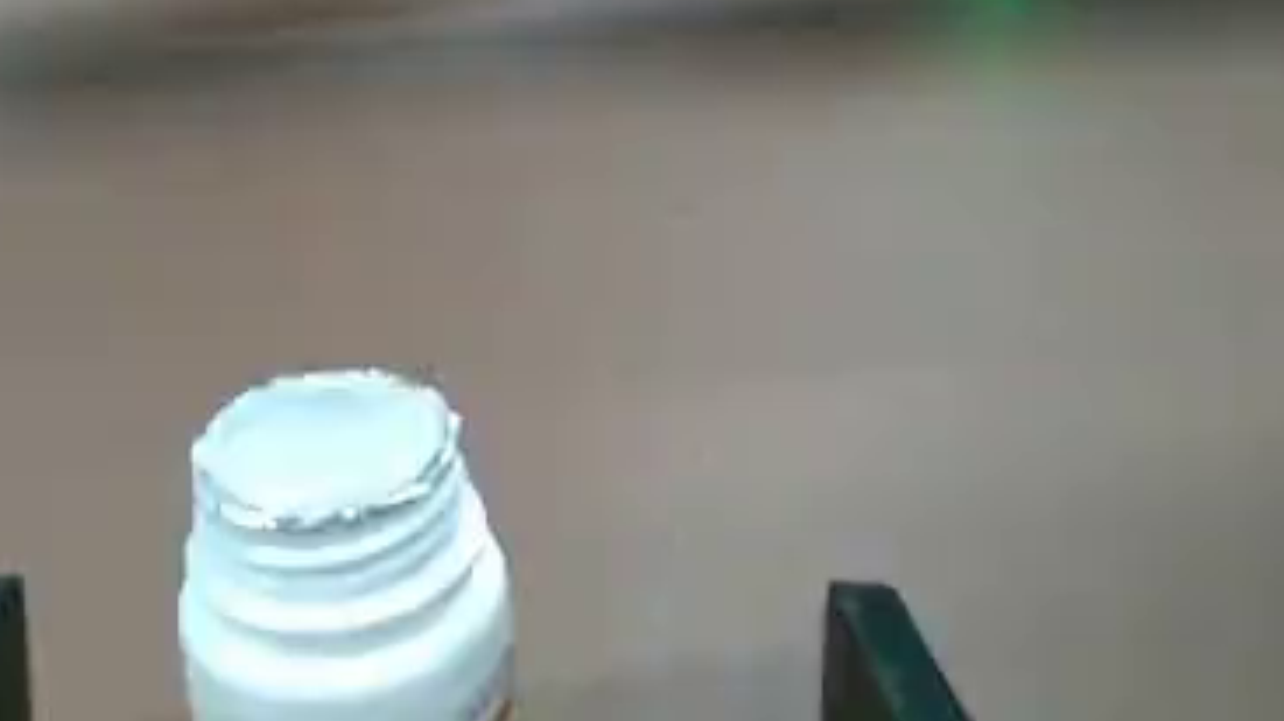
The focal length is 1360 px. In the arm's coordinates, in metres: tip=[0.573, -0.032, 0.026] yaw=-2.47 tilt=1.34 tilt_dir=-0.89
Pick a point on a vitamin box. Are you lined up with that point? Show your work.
Vitamin box: pixel (351, 659)
Going straight down, the gripper lands at: (434, 599)
Offset right in the picture ≈ -0.005 m
Offset up in the picture ≈ -0.025 m
Picture right, in the arm's axes = (cos(yaw), sin(yaw)) = (cos(-2.47), sin(-2.47)) = (-0.783, -0.622)
Picture up, in the arm's axes = (-sin(yaw), cos(yaw)) = (0.622, -0.783)
Move = offset right × picture right + offset up × picture up = -0.005 × (-0.783, -0.622) + (-0.025) × (0.622, -0.783) = (-0.012, 0.023) m
Target = tip + move = (0.573, -0.032) + (-0.012, 0.023) = (0.561, -0.009) m
Length of the move = √((-0.012)² + 0.023²) = 0.026 m
Lined up (within 0.02 m)? 0.026 ≥ 0.02, so no
